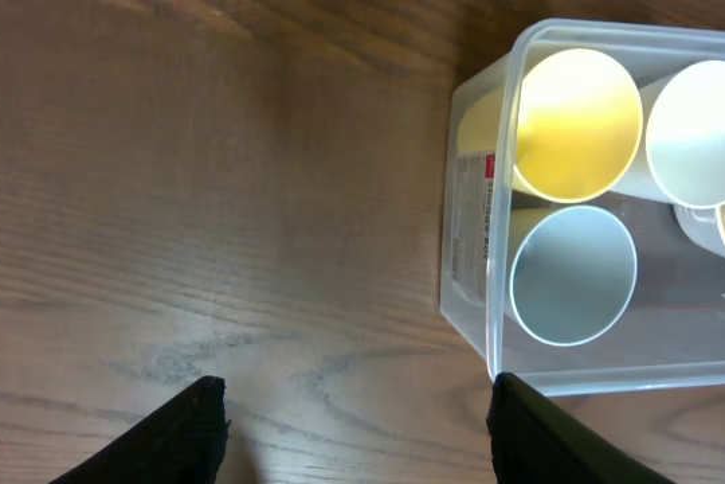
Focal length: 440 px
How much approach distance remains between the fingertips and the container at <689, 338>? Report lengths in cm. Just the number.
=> 22
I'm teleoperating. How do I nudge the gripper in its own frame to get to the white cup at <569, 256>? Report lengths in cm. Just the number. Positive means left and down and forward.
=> (-14, 6, 17)
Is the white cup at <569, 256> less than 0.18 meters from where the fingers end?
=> no
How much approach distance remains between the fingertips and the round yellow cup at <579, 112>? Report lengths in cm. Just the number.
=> 19
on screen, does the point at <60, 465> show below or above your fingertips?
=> below
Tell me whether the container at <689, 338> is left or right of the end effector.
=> right
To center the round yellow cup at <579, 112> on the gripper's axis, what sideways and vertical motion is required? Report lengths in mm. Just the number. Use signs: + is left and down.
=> (-135, -29)
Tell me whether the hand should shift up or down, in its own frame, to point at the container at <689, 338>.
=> down
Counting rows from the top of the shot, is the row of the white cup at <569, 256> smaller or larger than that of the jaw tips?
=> smaller
